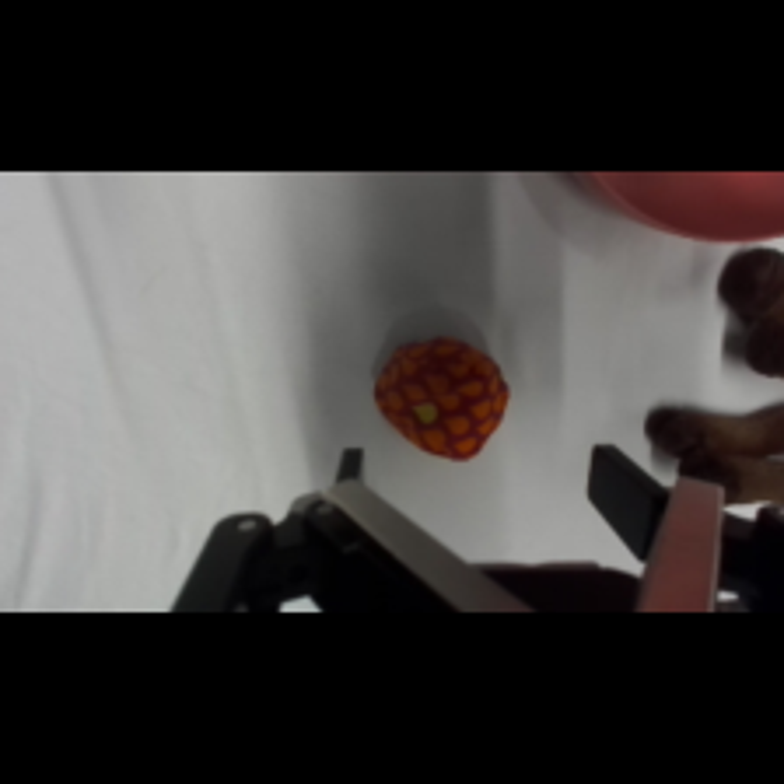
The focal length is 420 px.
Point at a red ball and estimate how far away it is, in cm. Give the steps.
Position in the image: (442, 397)
Opposite edges: (387, 361), (495, 426)
Span in the image = √((495 - 387)² + (426 - 361)²) = 126 px
True span ≈ 6.8 cm
Distance from the camera = focal length · true span / span in the image = 420 · 6.8 / 126 = 22.7 cm
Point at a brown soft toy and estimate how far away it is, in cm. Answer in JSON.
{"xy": [754, 299], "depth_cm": 23.1}
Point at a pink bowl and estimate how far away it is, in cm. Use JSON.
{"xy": [691, 197], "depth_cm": 21.7}
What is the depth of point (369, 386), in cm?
25.7
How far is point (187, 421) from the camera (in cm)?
26.2
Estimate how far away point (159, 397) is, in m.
0.256
